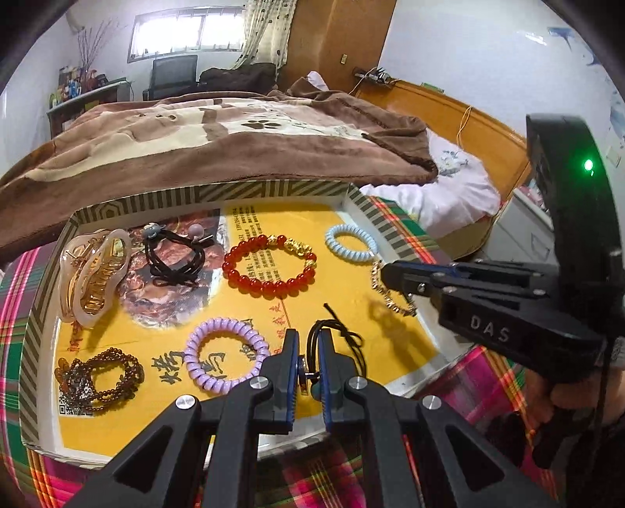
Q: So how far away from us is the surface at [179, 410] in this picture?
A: 6 cm
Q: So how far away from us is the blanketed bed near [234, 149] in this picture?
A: 50 cm
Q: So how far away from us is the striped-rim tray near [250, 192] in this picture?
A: 24 cm
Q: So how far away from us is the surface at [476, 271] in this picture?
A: 14 cm
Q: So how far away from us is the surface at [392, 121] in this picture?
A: 99 cm
